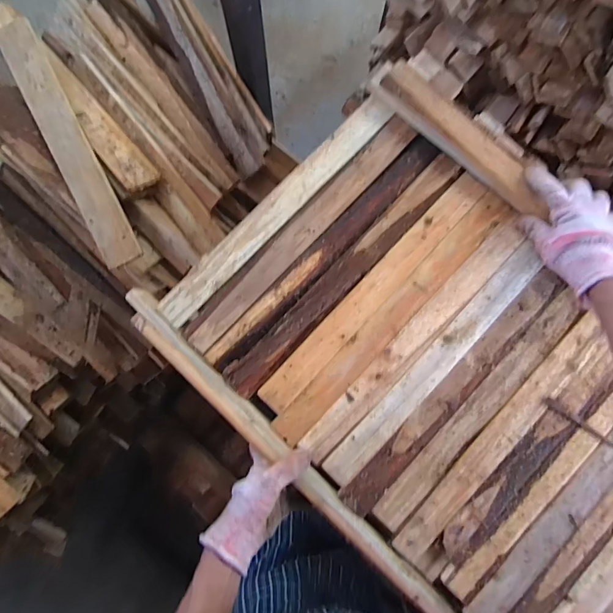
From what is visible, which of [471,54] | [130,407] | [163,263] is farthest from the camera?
[130,407]

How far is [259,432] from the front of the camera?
1.632 feet

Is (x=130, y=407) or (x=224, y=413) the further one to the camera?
(x=130, y=407)

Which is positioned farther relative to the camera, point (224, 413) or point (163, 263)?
point (163, 263)

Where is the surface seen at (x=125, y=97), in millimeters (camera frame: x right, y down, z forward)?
(-365, -420, 783)

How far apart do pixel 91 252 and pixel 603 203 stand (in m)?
0.927

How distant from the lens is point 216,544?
43.1cm

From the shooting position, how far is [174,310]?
0.507 meters

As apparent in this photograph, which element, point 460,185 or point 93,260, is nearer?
point 460,185

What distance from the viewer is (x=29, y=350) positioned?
1073mm

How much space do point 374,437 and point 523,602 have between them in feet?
0.877

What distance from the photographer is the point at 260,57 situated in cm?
79.8

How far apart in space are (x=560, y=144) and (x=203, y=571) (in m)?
1.287

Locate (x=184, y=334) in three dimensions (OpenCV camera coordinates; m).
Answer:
(-0.158, 0.036, 0.505)

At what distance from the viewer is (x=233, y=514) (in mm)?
452

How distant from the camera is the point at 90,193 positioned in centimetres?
71.9

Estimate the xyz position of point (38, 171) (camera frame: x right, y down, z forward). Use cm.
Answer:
(-50.5, -25.4, 73.3)

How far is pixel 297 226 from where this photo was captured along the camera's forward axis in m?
0.522

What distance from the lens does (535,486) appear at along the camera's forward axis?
0.491 m

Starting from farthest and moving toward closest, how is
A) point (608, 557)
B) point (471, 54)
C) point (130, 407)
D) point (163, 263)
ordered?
point (130, 407) → point (471, 54) → point (163, 263) → point (608, 557)

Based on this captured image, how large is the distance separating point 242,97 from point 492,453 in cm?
81.7

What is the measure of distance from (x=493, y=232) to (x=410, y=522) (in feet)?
1.289

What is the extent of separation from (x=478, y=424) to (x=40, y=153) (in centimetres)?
88.2
